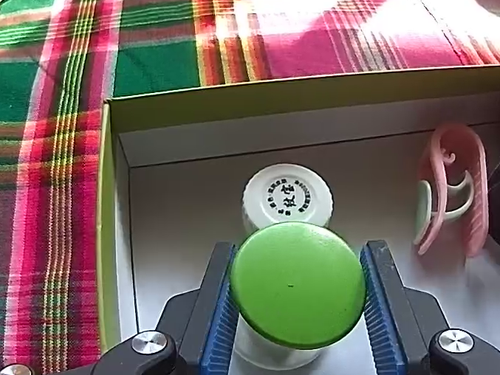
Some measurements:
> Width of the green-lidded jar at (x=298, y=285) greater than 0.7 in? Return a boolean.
True
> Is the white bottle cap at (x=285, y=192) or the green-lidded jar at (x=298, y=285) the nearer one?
The green-lidded jar.
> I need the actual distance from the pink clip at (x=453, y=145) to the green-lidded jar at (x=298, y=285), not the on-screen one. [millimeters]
About 86 mm.
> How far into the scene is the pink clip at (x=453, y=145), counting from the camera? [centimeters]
About 15.9 cm.
